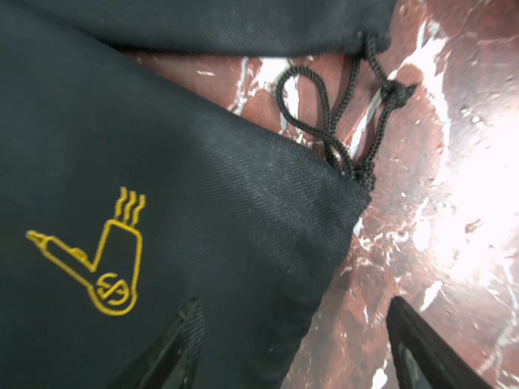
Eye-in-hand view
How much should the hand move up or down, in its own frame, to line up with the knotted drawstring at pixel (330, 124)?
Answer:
You'd move 54 mm up.
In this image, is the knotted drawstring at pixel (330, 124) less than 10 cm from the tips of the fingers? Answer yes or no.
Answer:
yes
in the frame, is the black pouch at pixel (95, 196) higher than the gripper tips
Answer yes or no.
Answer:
Yes.
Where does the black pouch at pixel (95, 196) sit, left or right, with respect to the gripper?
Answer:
Should be left.
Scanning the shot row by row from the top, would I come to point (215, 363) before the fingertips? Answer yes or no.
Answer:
No.
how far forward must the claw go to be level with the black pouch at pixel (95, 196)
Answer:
45 mm more.
